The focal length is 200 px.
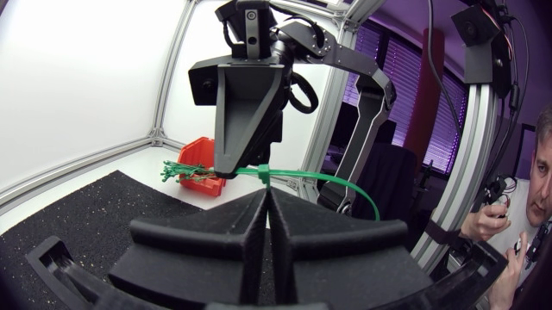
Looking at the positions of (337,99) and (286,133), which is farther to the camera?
(286,133)

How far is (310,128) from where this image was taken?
0.81 m

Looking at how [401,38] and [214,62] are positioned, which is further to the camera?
[401,38]

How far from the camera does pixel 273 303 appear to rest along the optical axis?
0.24 m

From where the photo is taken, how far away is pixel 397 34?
205.9cm

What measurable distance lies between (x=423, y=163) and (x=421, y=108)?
101.3 cm

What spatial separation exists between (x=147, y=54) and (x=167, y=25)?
0.566ft

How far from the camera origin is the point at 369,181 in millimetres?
949

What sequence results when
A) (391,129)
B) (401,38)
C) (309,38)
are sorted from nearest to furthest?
(309,38) < (391,129) < (401,38)

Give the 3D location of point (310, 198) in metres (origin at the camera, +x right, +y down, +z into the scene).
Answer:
(0.149, 0.205, 0.659)

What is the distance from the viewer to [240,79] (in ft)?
0.45

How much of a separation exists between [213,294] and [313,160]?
80.7 centimetres

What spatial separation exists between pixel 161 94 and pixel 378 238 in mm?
935

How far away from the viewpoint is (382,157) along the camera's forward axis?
3.085 ft

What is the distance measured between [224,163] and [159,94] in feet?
2.83

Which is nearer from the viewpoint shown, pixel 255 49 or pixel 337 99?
pixel 255 49

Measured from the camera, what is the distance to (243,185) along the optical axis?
27.70 inches

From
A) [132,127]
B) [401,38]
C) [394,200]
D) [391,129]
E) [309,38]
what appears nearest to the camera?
[309,38]

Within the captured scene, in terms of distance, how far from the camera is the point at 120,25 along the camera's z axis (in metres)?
0.41

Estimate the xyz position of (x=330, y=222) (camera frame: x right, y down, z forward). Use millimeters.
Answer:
(17, 23, 49)

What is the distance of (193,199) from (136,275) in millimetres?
541

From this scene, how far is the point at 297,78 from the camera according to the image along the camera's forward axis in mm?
216

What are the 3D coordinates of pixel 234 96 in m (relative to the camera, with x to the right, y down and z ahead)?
(-0.025, -0.033, 0.141)
